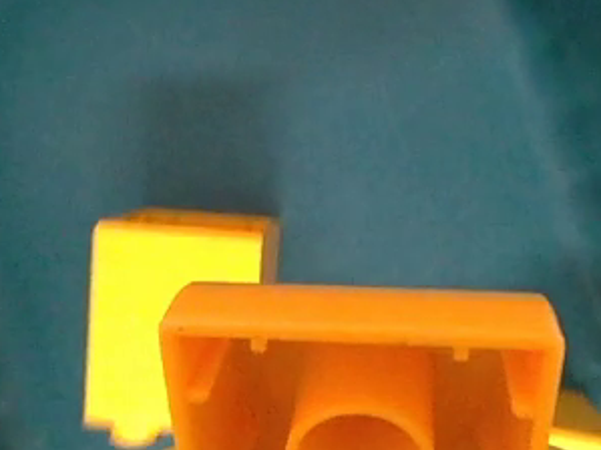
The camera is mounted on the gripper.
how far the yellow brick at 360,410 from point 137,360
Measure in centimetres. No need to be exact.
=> Around 10 cm, point to point.
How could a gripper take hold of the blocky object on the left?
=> Pinch it by its opposite sides.
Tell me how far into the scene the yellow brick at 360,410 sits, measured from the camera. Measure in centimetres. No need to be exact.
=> It's roughly 6 cm from the lens.
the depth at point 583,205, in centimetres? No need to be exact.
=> Point 583,205 sits about 17 cm away.
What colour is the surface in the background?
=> Dark blue-green.
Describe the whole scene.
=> A hollow orange plastic piece with a round tube inside is at the bottom of the view, partly overlapping a bright yellow block on the left. Part of another yellowish object shows at the lower right edge. Behind them is a plain, dark teal surface, and the picture is slightly blurry.
